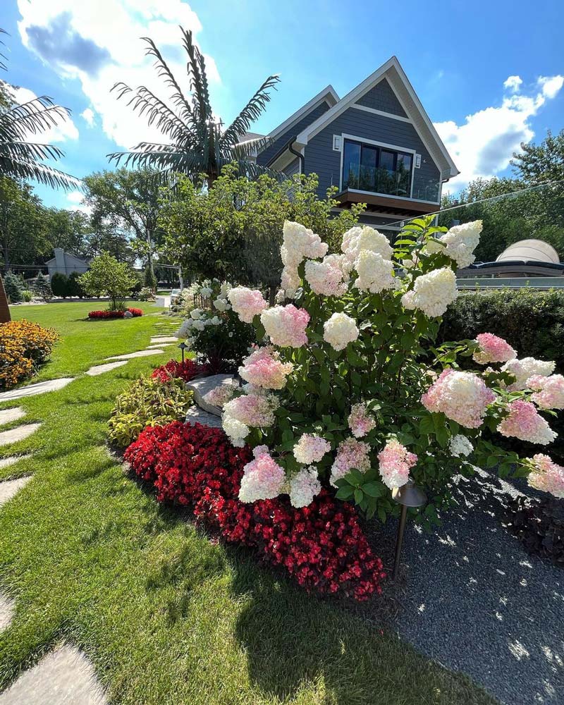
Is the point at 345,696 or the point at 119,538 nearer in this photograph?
the point at 345,696

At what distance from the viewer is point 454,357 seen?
1.79 meters

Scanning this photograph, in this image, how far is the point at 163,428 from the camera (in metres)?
3.21

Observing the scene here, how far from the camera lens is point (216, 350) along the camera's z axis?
16.9 feet

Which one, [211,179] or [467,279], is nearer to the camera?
[467,279]

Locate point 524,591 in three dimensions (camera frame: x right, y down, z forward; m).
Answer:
(1.50, 1.48, 1.83)

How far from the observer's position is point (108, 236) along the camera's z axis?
41.3m

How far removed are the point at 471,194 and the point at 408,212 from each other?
25937 mm

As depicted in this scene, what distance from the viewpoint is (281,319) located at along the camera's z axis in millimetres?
1557

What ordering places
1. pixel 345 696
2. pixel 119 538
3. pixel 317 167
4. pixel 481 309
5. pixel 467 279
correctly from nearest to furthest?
pixel 345 696
pixel 119 538
pixel 481 309
pixel 467 279
pixel 317 167

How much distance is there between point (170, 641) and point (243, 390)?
146 cm

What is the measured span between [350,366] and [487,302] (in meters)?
2.55

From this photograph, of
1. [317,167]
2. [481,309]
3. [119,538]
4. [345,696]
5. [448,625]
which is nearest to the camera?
[345,696]

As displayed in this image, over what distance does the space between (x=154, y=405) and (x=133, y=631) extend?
8.37 ft

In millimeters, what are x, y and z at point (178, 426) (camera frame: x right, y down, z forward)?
(-1124, 802, 3229)

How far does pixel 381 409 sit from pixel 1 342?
658cm

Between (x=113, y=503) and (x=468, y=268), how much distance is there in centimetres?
575

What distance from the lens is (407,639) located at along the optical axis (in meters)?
1.57

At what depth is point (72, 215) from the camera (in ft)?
142

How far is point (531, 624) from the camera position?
5.41ft

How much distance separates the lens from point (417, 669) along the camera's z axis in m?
1.44

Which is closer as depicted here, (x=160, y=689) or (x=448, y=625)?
(x=160, y=689)

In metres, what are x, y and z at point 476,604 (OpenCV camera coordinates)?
(1.15, 1.48, 1.75)
